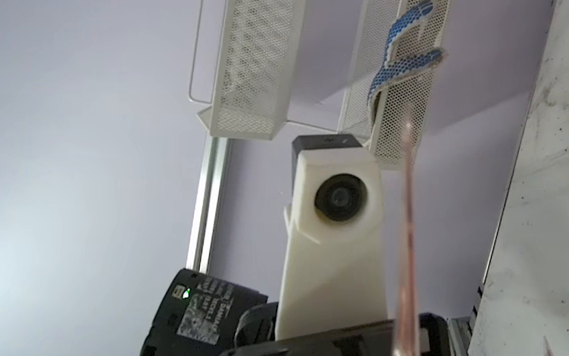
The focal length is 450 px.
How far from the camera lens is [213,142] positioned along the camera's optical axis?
68.6 cm

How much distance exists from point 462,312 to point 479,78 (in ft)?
1.148

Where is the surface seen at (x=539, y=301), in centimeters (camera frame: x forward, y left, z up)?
(40.2, -24.8, -11.5)

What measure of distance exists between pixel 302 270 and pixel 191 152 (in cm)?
52.6

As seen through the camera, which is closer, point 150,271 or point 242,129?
point 242,129

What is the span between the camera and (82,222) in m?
0.757

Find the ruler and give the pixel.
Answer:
[410, 251]

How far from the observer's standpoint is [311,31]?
2.017 feet

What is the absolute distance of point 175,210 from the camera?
727 mm

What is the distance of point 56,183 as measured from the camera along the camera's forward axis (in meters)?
0.749

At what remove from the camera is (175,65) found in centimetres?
67.4

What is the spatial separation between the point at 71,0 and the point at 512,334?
26.59 inches

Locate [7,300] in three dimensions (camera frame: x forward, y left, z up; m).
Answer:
(0.809, 0.382, -0.162)

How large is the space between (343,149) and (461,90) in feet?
1.595

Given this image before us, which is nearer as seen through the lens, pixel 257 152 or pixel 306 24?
pixel 306 24

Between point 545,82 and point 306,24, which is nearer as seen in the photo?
point 545,82

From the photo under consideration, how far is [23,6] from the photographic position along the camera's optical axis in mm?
691

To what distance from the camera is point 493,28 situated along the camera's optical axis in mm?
575
